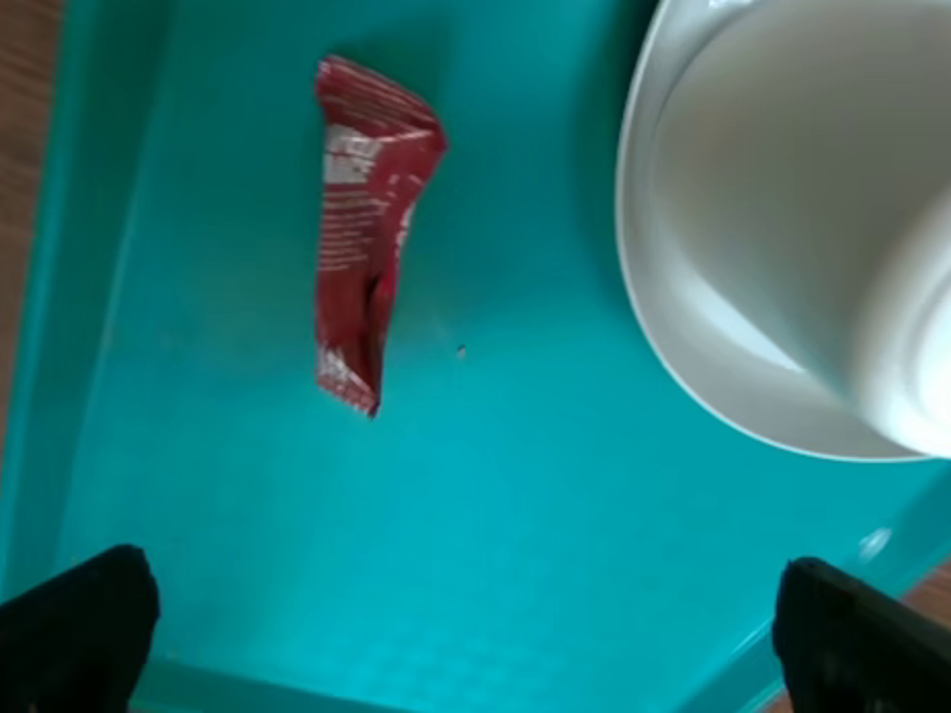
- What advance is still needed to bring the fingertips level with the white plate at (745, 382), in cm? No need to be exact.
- 10 centimeters
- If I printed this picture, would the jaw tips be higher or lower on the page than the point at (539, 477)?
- lower
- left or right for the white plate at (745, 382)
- right
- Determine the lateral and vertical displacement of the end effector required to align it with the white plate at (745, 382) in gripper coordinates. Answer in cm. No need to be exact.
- right by 8 centimeters, down by 2 centimeters
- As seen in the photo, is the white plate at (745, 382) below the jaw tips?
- no
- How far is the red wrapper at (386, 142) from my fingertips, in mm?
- 91 millimeters
